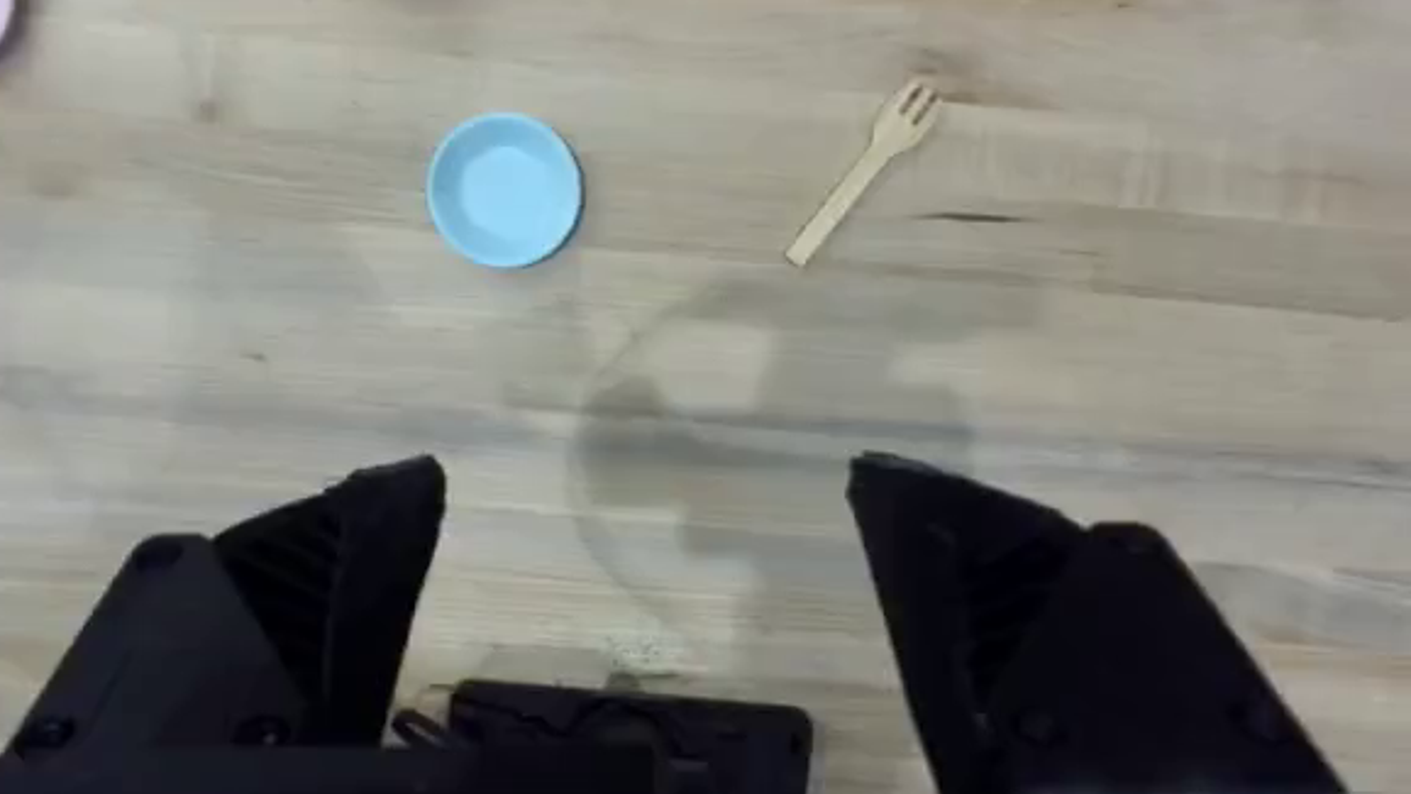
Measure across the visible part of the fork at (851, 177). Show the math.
Physical span ≈ 10.1 cm
Edges: (798, 235), (933, 90)
Apparent span = sqrt((933 - 798)^2 + (235 - 90)^2) = 198 px
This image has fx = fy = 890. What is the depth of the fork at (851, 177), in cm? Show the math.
Depth = focal length * physical span / apparent span = 890 * 10.1 / 198 = 45.4 cm
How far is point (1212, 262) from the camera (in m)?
0.47
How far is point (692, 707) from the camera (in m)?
0.49
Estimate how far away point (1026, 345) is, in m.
0.48
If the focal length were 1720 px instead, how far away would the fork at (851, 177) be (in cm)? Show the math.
Depth = focal length * physical span / apparent span = 1720 * 10.1 / 198 = 87.7 cm
